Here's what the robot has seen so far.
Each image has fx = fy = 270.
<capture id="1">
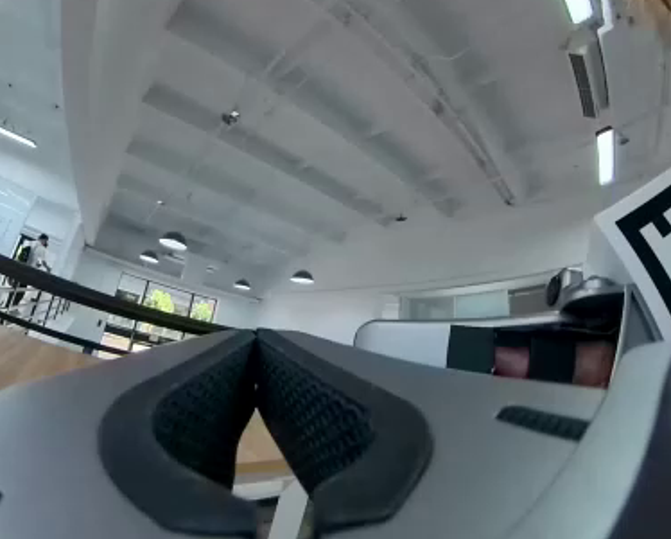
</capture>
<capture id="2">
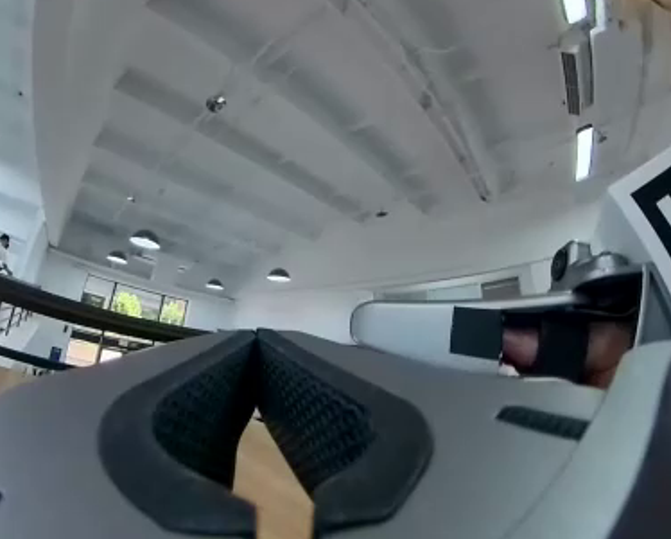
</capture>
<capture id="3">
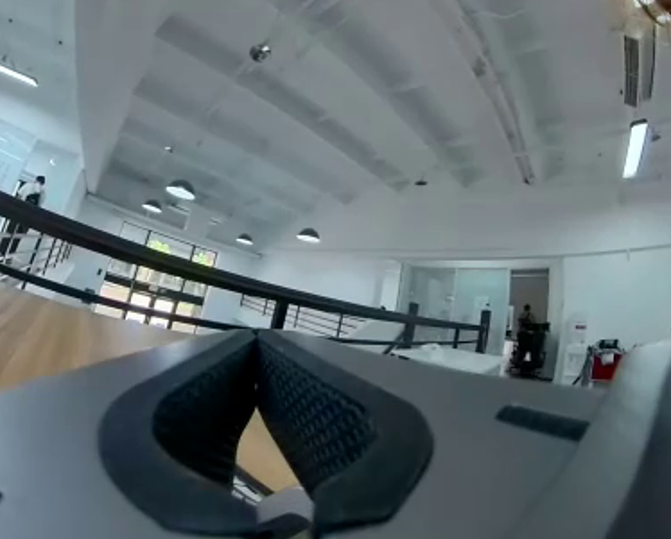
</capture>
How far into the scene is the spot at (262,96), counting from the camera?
Close to 3.13 m.
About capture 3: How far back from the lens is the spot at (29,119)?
I'd estimate 2.22 m.
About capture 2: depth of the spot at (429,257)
Close to 5.64 m.
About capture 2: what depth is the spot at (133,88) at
2.18 m, roughly.
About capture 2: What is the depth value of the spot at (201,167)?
It's about 3.91 m away.
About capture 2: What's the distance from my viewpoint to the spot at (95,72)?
About 1.26 m from the camera.
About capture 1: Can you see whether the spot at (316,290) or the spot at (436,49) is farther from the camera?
The spot at (316,290) is further away.
